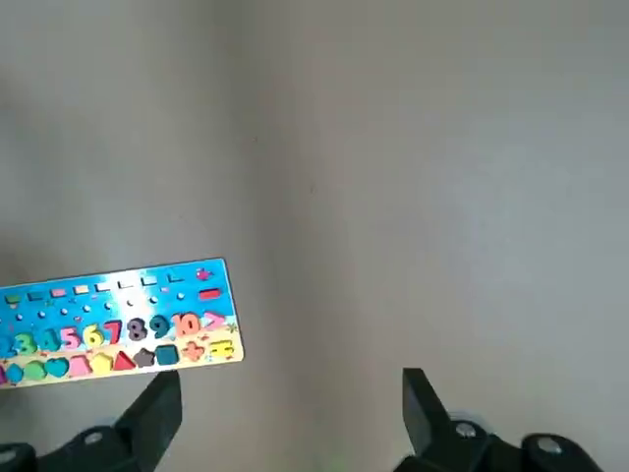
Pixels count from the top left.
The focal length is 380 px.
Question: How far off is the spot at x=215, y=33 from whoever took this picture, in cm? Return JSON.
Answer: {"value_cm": 51.8}

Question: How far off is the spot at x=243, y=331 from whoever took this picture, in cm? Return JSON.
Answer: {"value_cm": 62.3}

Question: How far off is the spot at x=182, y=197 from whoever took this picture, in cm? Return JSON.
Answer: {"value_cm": 57.2}

